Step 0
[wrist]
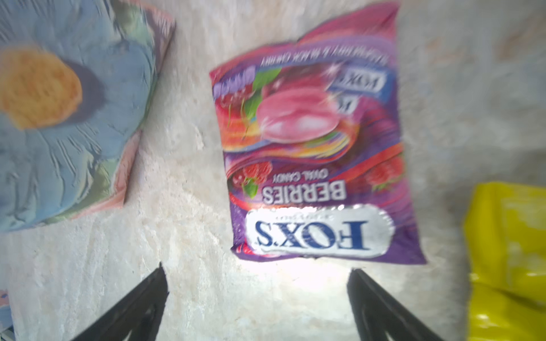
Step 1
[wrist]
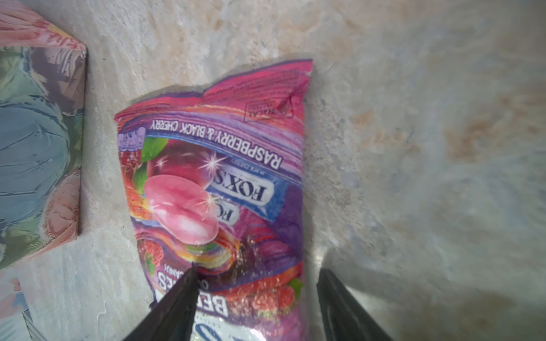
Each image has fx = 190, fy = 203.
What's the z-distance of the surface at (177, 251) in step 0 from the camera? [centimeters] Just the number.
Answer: 20.9
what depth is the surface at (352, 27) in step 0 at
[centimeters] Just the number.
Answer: 11.3
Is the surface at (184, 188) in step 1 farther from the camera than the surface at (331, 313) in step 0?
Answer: No.
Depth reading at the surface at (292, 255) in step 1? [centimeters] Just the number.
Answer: 8.1
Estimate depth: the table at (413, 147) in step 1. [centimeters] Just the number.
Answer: 7.3
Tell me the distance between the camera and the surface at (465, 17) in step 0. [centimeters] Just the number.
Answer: 10.9
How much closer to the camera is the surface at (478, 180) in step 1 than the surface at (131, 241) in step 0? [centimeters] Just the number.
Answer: 16.9
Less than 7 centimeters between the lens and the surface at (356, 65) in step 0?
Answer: No.
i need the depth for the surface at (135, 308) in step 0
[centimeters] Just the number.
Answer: 6.4
